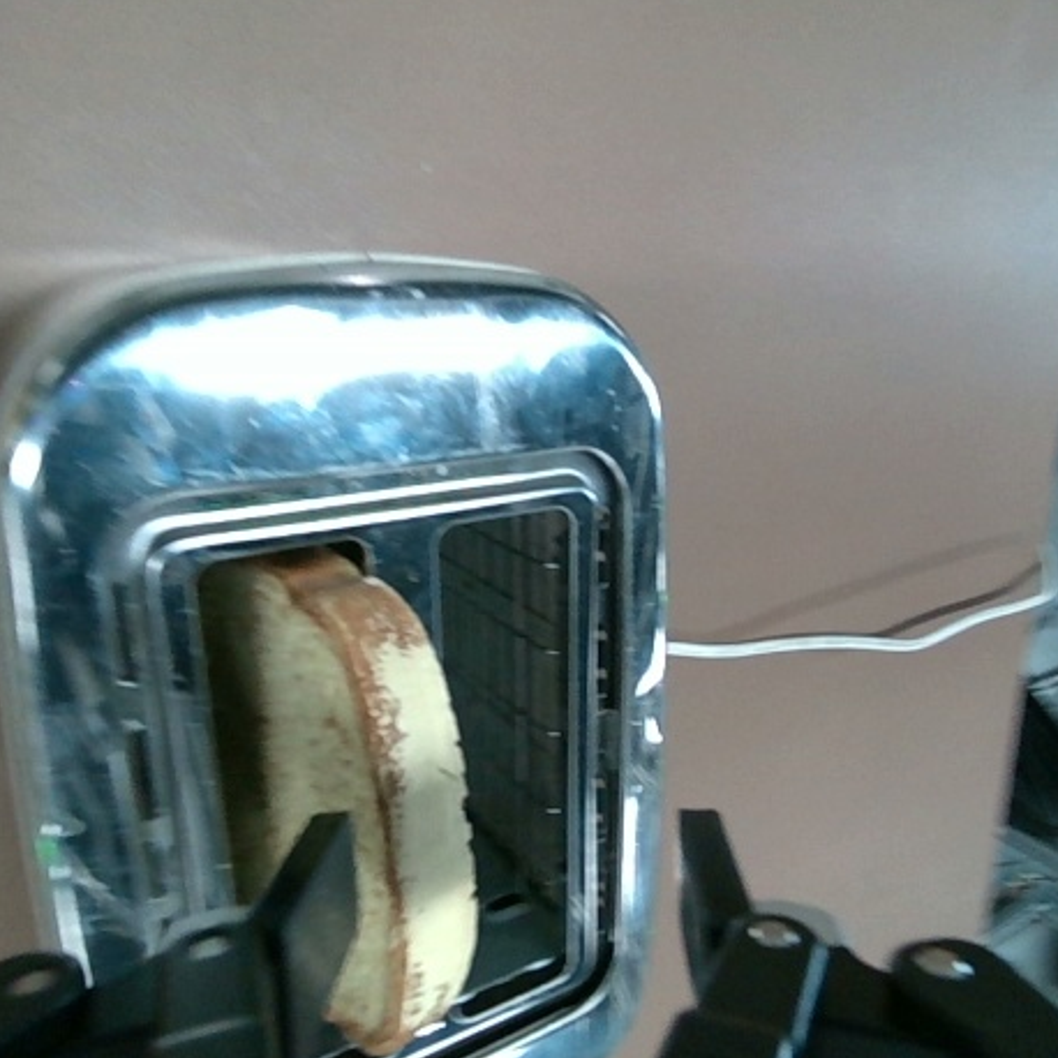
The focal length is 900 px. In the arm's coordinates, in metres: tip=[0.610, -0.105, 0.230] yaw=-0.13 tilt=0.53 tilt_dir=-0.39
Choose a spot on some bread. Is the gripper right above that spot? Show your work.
Bread: pixel (333, 719)
Where the gripper would land: (482, 813)
Gap right in the picture ≈ -0.023 m
Gap up in the picture ≈ 0.018 m
Picture right, in the arm's axes = (cos(yaw), sin(yaw)) = (cos(-0.13), sin(-0.13)) = (0.992, -0.130)
Picture up, in the arm's axes = (-sin(yaw), cos(yaw)) = (0.130, 0.992)
Move = gap right * picture right + gap up * picture up = -0.023 * (0.992, -0.130) + 0.018 * (0.130, 0.992) = (-0.020, 0.021) m
New position = tip + move = (0.610, -0.105) + (-0.020, 0.021) = (0.590, -0.084) m
Distance to move = sqrt((-0.020)^2 + 0.021^2) = 0.029 m
Lined up (within 0.02 m)? 0.029 >= 0.02, so no
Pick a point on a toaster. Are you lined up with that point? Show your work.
Toaster: pixel (437, 419)
Where the gripper would land: (482, 813)
Gap right in the picture ≈ 0.009 m (as if seen from straight overhead; perspective puts the point's pixel left of the landing spot)
Gap up in the picture ≈ 0.073 m
Picture right, in the arm's axes = (cos(yaw), sin(yaw)) = (cos(-0.13), sin(-0.13)) = (0.992, -0.130)
Picture up, in the arm's axes = (-sin(yaw), cos(yaw)) = (0.130, 0.992)
Move = gap right * picture right + gap up * picture up = 0.009 * (0.992, -0.130) + 0.073 * (0.130, 0.992) = (0.018, 0.071) m
New position = tip + move = (0.610, -0.105) + (0.018, 0.071) = (0.628, -0.034) m
Distance to move = sqrt(0.018^2 + 0.071^2) = 0.073 m
Lined up (within 0.02 m)? 0.073 >= 0.02, so no
